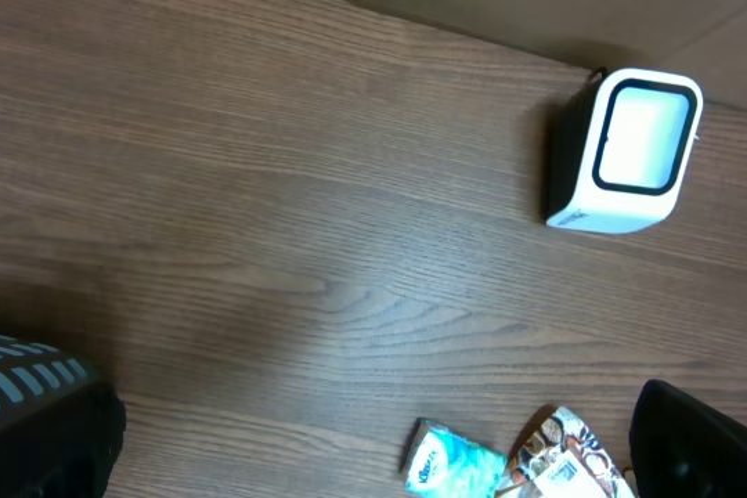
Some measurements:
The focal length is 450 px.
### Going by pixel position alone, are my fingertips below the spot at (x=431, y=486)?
No

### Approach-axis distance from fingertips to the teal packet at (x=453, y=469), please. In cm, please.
About 17.4 centimetres

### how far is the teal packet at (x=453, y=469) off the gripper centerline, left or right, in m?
Right by 0.081 metres

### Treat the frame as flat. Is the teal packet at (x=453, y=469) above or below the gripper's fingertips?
Below

